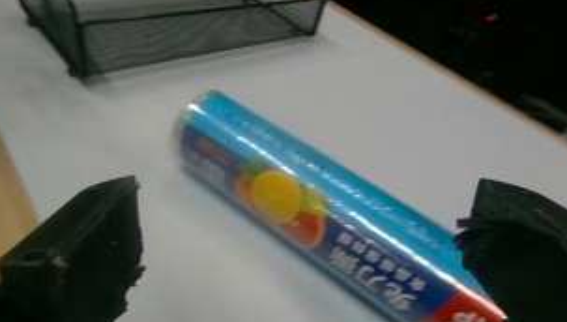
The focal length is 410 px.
Q1. Please estimate how far the point at (399, 218) lies from the roll @ (334, 218). (Unit: inches)
If something is missing from the image, reply "unknown".
A1. approx. 1.4 inches

Q2. depth from camera for the point at (72, 139)
(Unit: inches)
A2. approx. 12.2 inches

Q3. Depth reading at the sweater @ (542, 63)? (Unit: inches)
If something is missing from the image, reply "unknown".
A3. unknown

